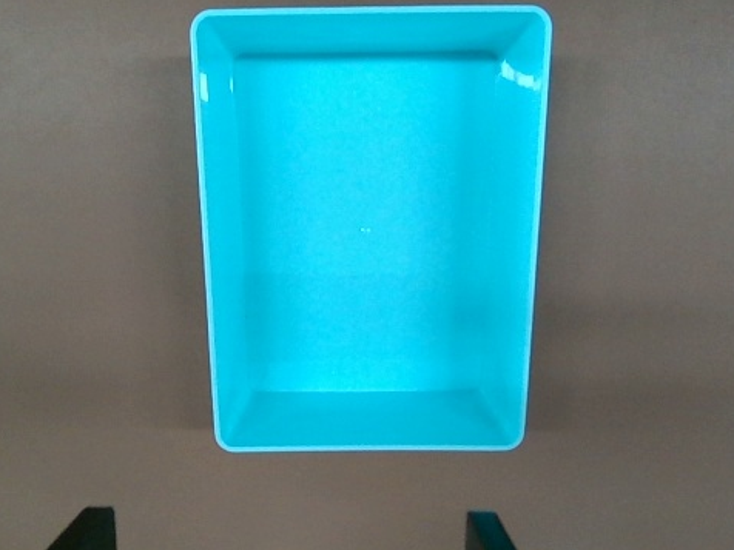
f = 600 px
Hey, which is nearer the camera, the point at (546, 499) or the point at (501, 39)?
point at (501, 39)
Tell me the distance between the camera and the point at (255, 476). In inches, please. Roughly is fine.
20
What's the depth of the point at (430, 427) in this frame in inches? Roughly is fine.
17
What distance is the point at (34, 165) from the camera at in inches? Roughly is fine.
18
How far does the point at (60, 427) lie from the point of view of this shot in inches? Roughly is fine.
19
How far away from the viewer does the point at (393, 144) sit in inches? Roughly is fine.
19
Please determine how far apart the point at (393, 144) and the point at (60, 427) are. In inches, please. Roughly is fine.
15
